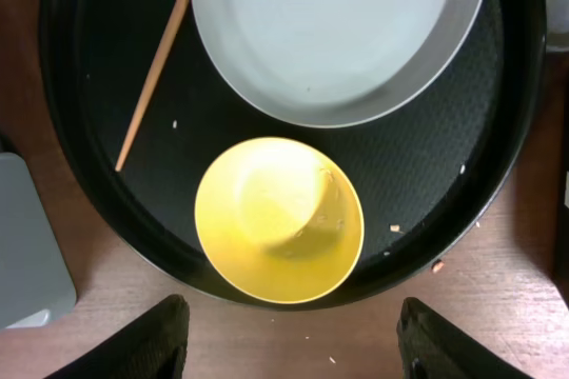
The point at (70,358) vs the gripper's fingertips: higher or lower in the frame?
Lower

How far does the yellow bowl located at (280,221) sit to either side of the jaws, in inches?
Left 0.4 inches

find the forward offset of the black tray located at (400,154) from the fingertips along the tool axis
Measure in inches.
~6.6 inches

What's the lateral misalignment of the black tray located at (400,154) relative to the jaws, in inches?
Right 3.2 inches

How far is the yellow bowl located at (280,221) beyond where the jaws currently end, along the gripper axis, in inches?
~6.9 inches

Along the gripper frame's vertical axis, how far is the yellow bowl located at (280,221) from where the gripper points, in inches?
Down 2.8 inches

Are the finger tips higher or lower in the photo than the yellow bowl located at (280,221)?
Lower

